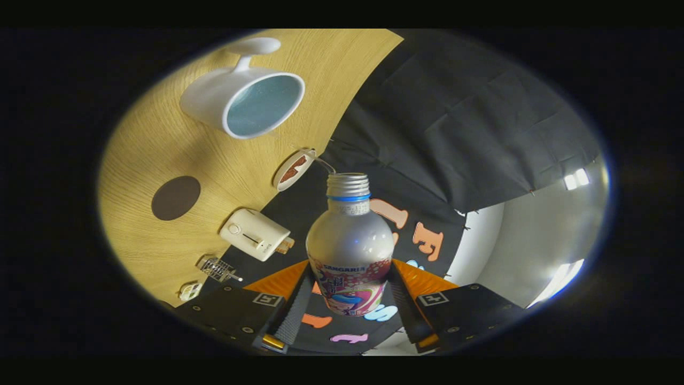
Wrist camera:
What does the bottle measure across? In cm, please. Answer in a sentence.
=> For the bottle, the width is 6 centimeters.
